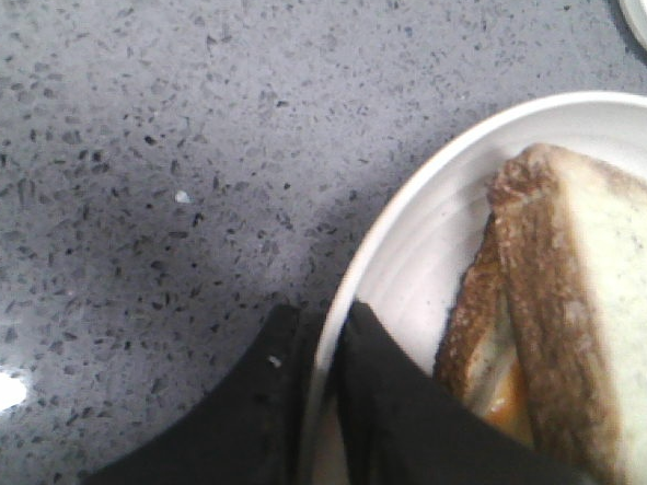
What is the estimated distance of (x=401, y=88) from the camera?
14.9 cm

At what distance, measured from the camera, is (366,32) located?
14.7cm

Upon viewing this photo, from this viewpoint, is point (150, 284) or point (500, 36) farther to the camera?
point (500, 36)

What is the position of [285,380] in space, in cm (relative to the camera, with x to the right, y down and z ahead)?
(-0.6, 2.2, 8.8)

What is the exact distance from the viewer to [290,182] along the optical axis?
0.439ft

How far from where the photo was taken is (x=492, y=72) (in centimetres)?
16.2

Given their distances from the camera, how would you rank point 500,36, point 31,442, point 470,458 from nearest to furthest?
point 470,458 → point 31,442 → point 500,36

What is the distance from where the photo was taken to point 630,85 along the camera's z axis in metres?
0.18

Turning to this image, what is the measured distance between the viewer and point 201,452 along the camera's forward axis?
6.7cm

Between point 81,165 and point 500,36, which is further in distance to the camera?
point 500,36

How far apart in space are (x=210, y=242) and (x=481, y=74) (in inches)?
3.78

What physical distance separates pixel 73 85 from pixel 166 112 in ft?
0.07

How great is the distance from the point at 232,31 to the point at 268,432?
0.327 ft

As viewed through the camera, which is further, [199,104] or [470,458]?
[199,104]

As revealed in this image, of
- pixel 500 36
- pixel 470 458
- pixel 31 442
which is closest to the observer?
pixel 470 458

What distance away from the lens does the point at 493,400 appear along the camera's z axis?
0.403 ft

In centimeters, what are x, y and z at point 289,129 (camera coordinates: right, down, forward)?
(-0.9, -2.9, 13.5)

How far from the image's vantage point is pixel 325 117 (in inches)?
5.49

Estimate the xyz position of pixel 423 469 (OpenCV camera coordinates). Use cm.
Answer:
(1.1, 2.6, 6.4)

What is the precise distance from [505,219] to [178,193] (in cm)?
7.8

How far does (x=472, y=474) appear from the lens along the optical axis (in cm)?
6.3

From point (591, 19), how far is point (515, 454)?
0.17m
